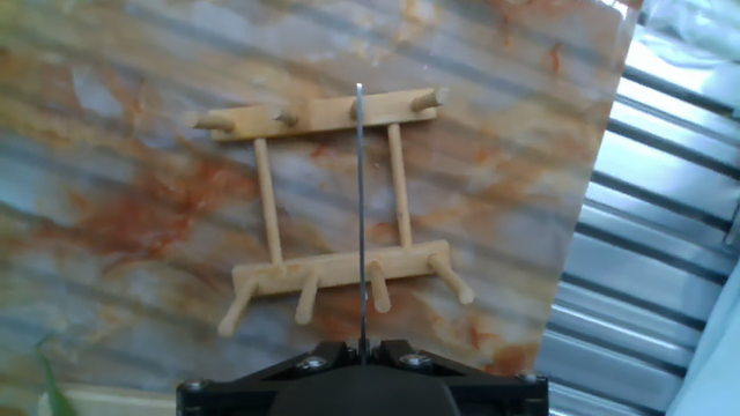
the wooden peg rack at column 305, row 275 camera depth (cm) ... 36.5
